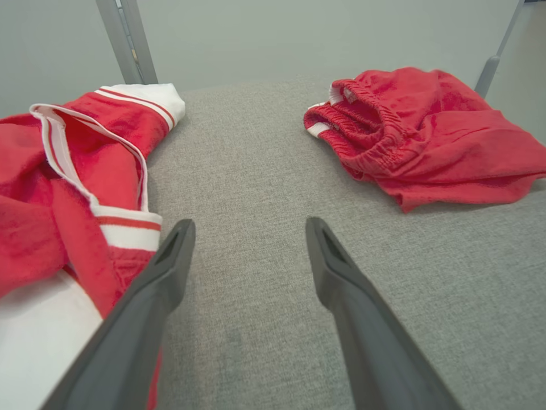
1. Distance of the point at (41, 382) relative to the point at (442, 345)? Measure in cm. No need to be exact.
around 20 cm
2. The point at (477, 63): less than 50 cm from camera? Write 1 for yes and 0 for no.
0
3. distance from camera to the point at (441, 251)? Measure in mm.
around 191 mm
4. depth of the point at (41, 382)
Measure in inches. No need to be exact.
around 5 in
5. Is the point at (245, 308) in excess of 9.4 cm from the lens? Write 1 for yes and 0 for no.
1
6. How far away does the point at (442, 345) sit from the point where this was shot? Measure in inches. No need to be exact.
around 6 in
